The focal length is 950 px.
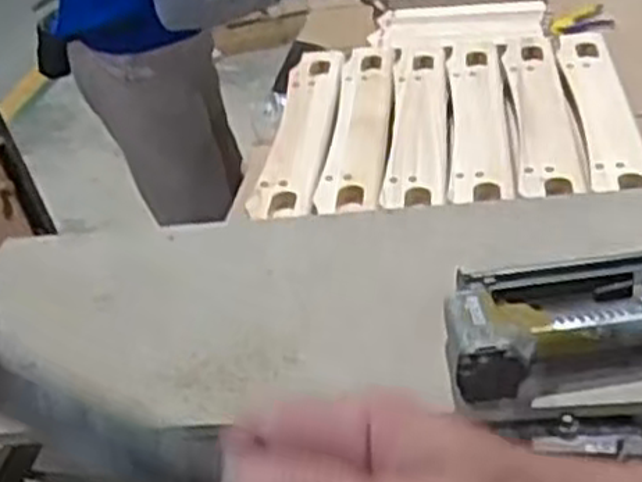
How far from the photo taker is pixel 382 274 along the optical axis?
0.875m

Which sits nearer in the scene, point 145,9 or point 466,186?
point 466,186

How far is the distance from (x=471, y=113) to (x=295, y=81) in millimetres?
328

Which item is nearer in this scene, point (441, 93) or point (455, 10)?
point (441, 93)

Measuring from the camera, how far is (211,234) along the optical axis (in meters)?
0.960

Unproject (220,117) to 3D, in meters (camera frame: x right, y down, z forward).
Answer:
(-0.208, -0.255, 1.953)

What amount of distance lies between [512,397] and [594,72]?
0.723 metres

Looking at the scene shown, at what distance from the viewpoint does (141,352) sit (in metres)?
0.814

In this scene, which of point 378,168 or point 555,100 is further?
point 555,100

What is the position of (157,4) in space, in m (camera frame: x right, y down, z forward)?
(-0.297, -0.429, 1.710)

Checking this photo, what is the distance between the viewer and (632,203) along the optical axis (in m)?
0.873

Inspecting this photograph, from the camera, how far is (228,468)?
1.007 ft

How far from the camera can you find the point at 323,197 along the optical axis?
1109 millimetres

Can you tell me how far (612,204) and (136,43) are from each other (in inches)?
44.69

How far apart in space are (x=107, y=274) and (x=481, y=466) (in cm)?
68.1

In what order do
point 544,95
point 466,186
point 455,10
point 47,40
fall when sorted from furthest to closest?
point 47,40 → point 455,10 → point 544,95 → point 466,186

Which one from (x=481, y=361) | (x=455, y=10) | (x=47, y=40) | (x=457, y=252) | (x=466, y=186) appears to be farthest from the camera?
(x=47, y=40)

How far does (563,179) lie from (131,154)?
1.228 metres

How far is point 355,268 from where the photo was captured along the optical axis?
2.885 ft

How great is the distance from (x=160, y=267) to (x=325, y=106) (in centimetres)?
42.7

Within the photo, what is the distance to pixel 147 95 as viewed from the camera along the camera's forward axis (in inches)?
73.97

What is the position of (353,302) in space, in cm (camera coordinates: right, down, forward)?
(2.9, 5.4, 85.4)

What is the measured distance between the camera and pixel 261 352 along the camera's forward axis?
786mm
